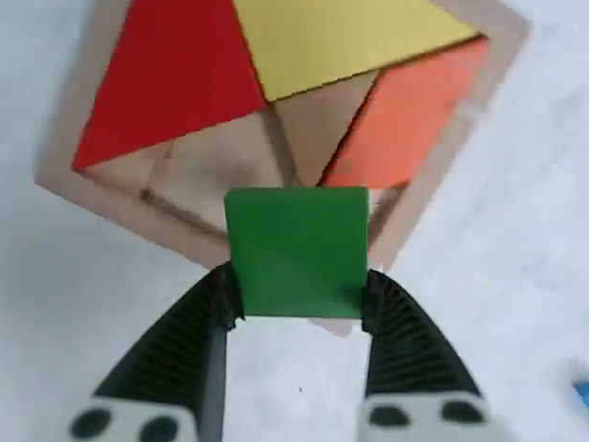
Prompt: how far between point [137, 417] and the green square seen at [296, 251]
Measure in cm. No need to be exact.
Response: 5

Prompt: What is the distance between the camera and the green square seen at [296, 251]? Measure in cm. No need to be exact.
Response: 11

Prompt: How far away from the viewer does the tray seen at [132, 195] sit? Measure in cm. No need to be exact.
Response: 14

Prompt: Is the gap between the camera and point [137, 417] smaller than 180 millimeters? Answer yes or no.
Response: yes

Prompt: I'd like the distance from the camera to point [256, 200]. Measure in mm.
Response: 108

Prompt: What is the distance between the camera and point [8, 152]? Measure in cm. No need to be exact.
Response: 15

